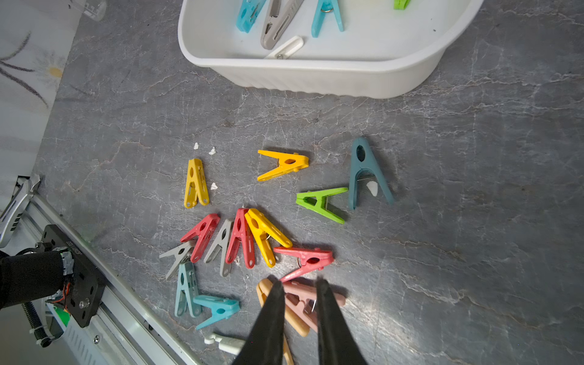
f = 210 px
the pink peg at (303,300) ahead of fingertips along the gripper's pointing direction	50 millimetres
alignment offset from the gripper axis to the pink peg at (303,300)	Right: 6 millimetres; down: 78 millimetres
